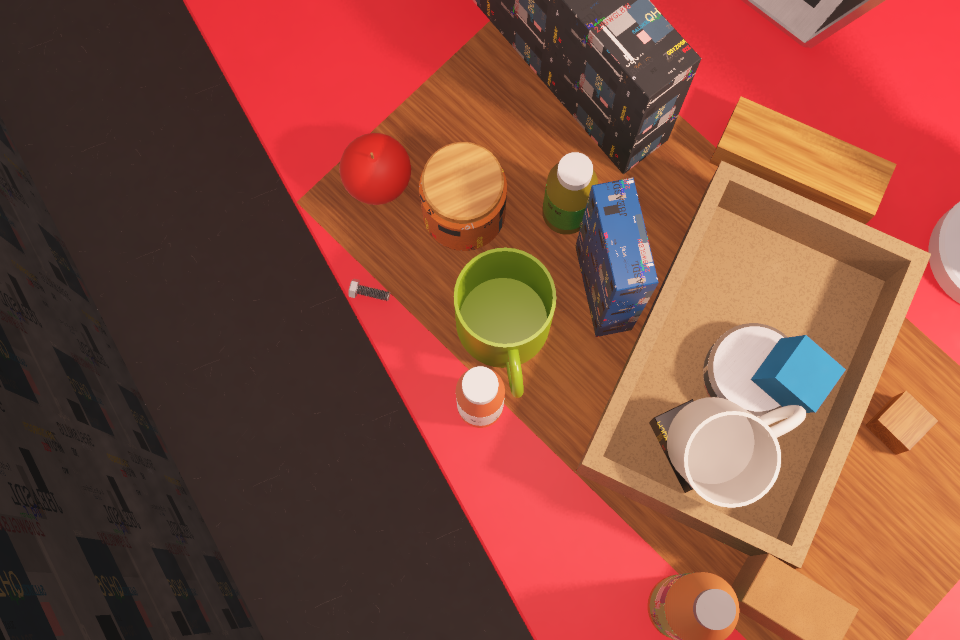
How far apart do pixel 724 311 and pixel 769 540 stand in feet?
0.74

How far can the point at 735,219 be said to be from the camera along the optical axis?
1162mm

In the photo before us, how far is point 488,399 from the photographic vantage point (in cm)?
101.4

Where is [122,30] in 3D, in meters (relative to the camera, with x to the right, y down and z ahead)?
(-0.558, -0.452, 1.922)

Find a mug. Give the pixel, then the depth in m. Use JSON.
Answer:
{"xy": [729, 449], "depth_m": 1.068}

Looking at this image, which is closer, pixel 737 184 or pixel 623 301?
pixel 623 301

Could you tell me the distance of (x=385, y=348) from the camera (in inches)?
44.84

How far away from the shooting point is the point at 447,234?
1109 mm

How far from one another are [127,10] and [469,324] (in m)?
1.08

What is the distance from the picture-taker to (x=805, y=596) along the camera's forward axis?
1.01m

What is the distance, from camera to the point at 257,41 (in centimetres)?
120.6

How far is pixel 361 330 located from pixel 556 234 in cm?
70.7

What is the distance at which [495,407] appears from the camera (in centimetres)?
104.3

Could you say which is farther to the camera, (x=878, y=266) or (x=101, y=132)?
(x=101, y=132)

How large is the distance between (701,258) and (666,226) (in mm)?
45

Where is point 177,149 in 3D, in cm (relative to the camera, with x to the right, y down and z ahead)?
(-46.2, -26.0, 187.9)

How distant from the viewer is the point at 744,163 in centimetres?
114.3

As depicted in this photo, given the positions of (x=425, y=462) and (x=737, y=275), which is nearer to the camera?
(x=737, y=275)
